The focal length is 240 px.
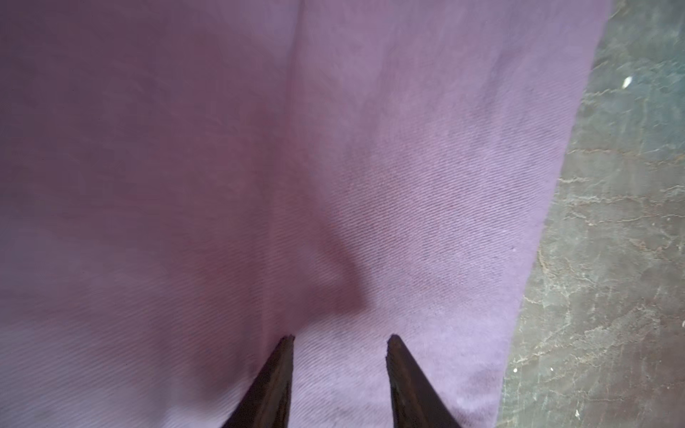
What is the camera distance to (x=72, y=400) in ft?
0.264

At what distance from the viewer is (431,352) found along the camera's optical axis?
12.3cm

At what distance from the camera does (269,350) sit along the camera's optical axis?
0.329 ft

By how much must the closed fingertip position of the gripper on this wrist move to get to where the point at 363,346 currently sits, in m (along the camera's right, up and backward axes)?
(0.011, -0.009, -0.018)

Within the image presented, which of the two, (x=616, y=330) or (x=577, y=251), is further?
(x=616, y=330)

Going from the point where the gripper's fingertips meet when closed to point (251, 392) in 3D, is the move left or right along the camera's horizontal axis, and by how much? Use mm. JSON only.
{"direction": "left", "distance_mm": 25}

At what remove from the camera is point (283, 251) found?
97mm

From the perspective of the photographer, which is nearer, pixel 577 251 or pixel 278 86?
pixel 278 86

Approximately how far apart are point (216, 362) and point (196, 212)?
0.055 metres

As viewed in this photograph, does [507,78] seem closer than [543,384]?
Yes

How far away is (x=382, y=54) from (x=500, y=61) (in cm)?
5.2

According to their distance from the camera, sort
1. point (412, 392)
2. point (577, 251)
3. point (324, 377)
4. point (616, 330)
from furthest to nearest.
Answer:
point (616, 330)
point (577, 251)
point (324, 377)
point (412, 392)

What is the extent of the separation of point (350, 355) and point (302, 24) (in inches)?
5.15

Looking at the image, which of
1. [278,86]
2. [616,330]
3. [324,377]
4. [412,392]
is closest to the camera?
[412,392]

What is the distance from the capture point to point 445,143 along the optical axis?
0.103 meters

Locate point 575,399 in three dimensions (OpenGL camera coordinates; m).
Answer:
(0.200, -0.149, -0.203)

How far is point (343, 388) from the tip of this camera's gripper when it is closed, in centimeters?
3.2

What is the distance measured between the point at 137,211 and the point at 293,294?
0.062 m

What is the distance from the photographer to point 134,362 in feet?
0.278

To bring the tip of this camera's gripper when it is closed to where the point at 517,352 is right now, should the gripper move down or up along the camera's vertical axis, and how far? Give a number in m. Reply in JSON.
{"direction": "down", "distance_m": 0.046}

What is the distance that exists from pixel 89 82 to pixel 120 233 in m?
0.045

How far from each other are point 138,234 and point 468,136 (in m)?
0.132

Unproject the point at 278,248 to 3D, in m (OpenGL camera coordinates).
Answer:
(-0.025, -0.013, -0.096)

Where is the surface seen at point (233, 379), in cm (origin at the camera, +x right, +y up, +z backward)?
(-4.3, -6.3, -9.7)

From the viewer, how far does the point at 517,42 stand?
0.104 m

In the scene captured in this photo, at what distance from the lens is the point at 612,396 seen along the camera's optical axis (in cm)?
21.7

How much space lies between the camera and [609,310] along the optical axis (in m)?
0.196
